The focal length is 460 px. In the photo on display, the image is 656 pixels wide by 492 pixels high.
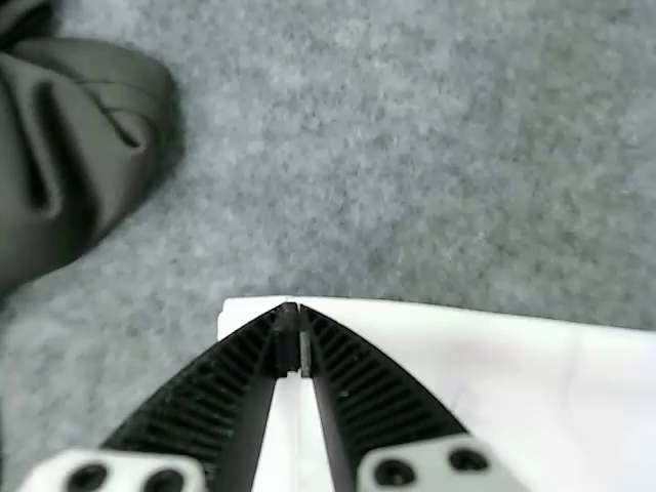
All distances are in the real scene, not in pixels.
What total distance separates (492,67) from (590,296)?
0.071 metres

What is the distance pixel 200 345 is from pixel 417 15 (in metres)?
0.106

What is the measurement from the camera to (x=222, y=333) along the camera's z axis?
0.435 ft

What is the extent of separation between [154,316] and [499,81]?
11.3cm

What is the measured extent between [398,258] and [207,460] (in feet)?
0.246

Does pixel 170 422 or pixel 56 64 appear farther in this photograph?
pixel 56 64

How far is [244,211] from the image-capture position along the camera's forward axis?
0.416 ft

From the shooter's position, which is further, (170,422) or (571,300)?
(571,300)

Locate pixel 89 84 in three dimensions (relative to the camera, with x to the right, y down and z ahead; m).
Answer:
(-0.058, -0.040, 0.121)

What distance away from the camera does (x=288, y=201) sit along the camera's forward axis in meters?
0.127

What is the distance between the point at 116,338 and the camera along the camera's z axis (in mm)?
131

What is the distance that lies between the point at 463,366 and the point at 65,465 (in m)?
0.105

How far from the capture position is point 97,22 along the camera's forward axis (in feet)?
0.396

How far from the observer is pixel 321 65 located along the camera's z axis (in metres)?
0.121

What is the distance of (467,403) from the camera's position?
0.139 m

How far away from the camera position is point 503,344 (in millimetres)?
136

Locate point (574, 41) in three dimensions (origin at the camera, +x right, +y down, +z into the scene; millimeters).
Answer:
(68, -52, 123)

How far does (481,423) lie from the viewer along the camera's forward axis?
0.140 metres

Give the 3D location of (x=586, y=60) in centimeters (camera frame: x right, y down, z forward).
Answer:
(7.2, -4.7, 12.4)

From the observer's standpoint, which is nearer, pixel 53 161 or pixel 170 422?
pixel 170 422

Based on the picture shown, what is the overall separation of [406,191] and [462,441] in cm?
6.8
